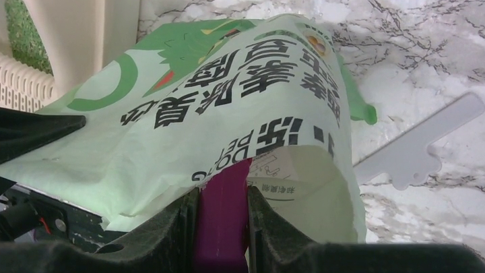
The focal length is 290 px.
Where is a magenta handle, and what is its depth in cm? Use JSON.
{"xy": [220, 226], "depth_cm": 11.2}
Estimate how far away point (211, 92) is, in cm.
16.2
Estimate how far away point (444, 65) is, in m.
0.251
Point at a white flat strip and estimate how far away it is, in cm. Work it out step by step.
Pixel: (419, 149)
Opposite edges: (411, 128), (438, 170)
Size in the image = sqrt((438 - 411)**2 + (170 - 128)**2) = 50 px
Real size ~ 4.9 cm
Distance = focal length * real size / size in the image = 290 * 4.9 / 50 = 28.4 cm
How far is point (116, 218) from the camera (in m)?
0.139
